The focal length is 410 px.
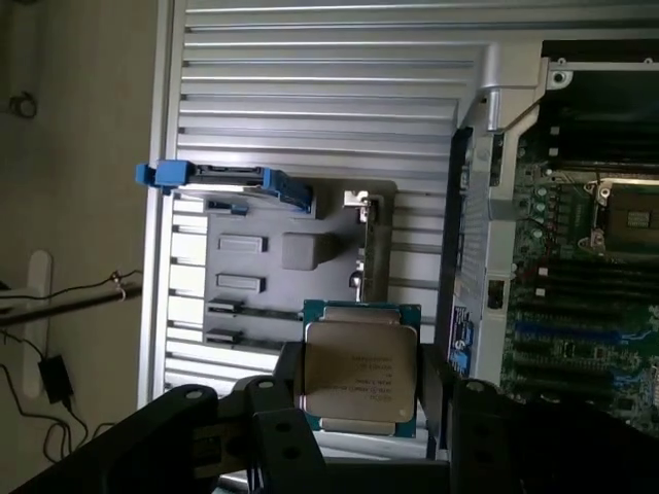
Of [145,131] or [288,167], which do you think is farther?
[145,131]

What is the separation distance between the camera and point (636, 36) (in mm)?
393

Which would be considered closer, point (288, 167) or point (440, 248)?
point (440, 248)

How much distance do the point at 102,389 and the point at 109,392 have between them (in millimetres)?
33

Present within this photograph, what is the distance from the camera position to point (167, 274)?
0.500 m

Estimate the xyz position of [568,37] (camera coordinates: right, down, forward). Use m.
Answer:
(0.243, -0.216, 0.405)

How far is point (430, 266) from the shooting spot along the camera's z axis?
441mm

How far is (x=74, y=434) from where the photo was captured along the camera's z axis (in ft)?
4.958

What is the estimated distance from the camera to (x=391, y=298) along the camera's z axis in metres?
0.451

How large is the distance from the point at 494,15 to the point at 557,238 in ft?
0.785

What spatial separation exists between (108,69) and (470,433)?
172.2 cm

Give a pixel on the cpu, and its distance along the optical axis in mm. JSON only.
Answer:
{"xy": [358, 371], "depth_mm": 140}

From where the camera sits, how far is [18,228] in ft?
5.074

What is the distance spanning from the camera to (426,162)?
0.437m

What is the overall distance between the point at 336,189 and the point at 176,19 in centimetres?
28.8

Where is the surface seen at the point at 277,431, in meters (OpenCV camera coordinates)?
(-0.011, 0.037, 0.083)

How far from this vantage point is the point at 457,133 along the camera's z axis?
39.7cm

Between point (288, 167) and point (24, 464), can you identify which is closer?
point (288, 167)
